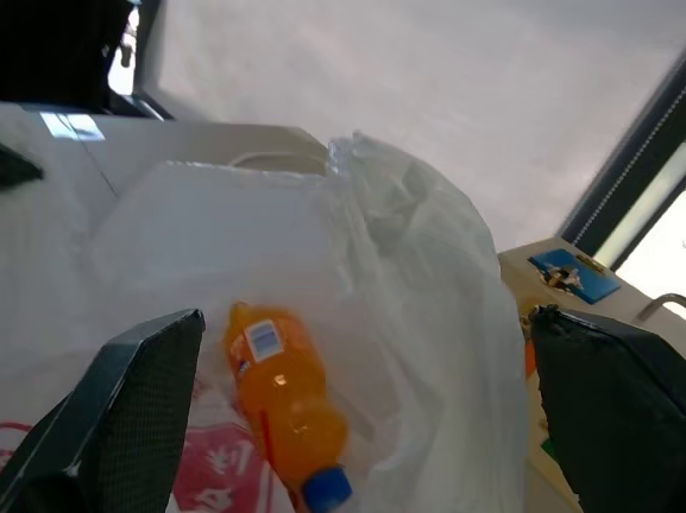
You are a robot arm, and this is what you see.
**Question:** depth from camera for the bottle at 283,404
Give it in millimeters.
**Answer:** 259 mm

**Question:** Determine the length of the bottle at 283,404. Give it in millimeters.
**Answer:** 129 mm

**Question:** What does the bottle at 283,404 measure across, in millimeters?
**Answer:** 47 mm

